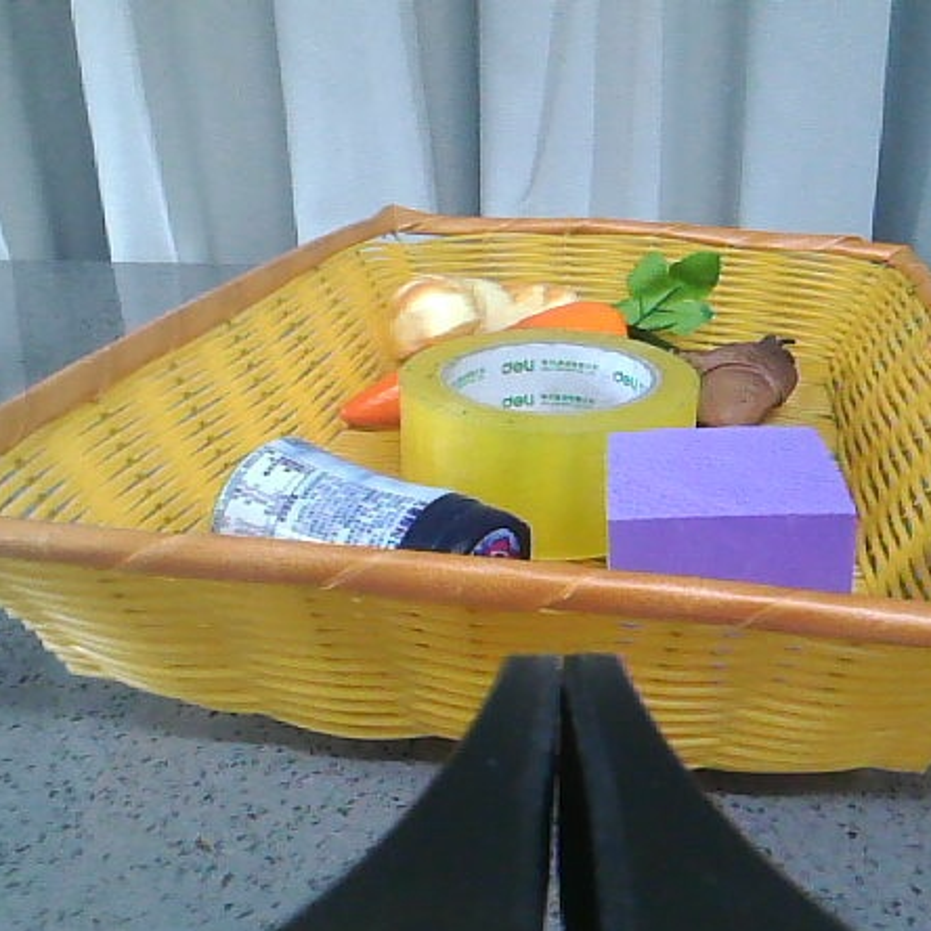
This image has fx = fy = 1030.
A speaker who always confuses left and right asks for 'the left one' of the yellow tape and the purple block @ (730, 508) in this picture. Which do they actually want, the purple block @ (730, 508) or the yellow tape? the purple block
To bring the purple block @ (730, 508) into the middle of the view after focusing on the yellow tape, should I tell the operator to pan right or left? right
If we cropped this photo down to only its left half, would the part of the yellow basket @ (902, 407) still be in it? no
